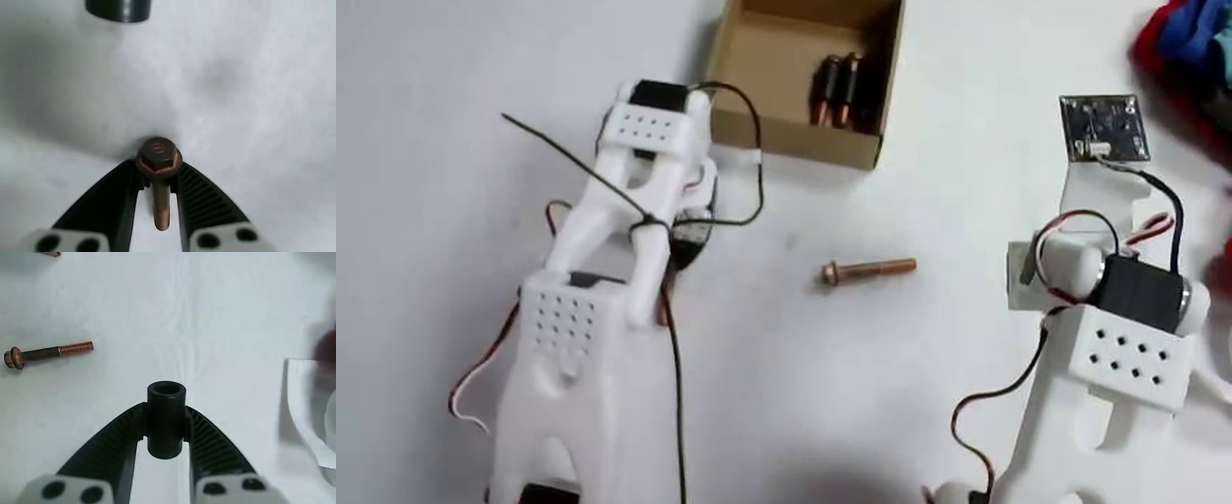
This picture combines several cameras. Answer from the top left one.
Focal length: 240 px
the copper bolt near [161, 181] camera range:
0.112m.
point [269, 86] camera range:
0.087m.
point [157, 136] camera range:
0.105m.
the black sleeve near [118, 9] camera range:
0.057m.
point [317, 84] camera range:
0.086m.
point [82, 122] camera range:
0.100m.
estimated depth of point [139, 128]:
0.102m.
